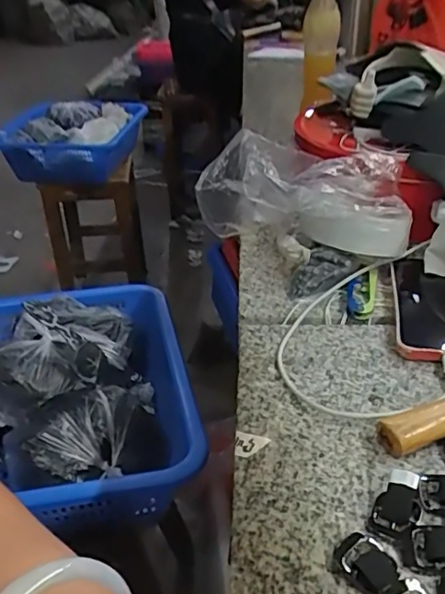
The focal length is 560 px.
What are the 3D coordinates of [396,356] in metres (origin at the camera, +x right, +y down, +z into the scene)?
(0.132, 0.045, 0.421)

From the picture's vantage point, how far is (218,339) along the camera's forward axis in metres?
1.615

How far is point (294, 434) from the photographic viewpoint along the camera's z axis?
0.357m

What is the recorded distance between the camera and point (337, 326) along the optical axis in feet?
1.507

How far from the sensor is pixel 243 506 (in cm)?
31.0

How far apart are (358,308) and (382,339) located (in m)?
0.039

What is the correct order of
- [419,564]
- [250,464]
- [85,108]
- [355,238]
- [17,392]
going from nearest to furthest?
1. [419,564]
2. [250,464]
3. [355,238]
4. [17,392]
5. [85,108]

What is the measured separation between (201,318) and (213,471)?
0.917 meters

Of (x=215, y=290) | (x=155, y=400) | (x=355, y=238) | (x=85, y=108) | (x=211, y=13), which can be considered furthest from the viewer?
(x=211, y=13)

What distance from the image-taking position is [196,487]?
2.555 ft

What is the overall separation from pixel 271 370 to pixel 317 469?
0.099 meters

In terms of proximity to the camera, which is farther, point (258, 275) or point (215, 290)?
point (215, 290)

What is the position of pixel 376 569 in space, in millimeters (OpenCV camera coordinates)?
(77, 136, 269)

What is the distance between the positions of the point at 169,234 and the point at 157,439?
6.444 feet

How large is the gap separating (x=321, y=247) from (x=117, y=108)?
1600 millimetres

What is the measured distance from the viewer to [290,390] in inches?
15.57

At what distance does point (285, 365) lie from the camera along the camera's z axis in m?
0.419

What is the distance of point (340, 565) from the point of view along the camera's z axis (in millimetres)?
271

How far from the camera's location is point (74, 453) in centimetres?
63.6

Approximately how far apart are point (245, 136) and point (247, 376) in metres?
0.255

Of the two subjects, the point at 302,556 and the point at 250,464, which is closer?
the point at 302,556

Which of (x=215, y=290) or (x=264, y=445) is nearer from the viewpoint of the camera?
(x=264, y=445)

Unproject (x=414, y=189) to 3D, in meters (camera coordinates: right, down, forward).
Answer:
(0.190, -0.105, 0.562)
